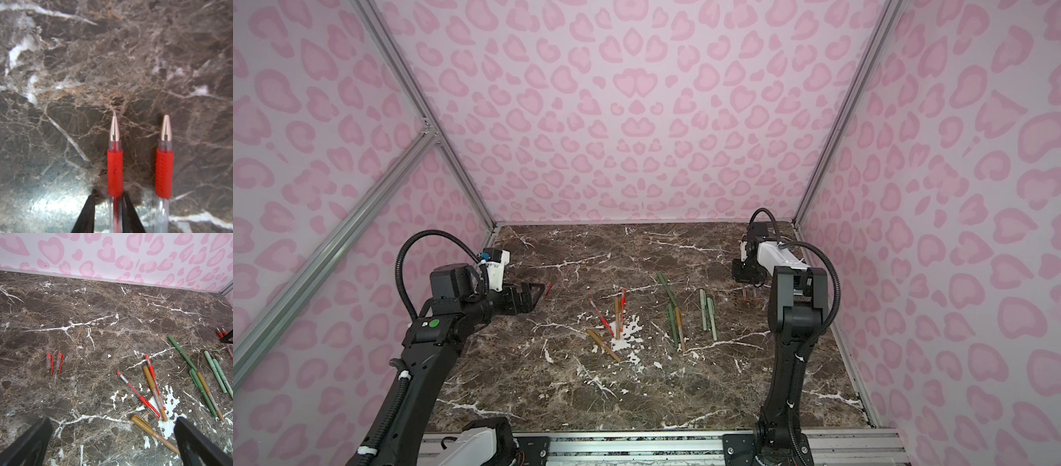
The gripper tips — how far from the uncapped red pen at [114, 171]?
1.9cm
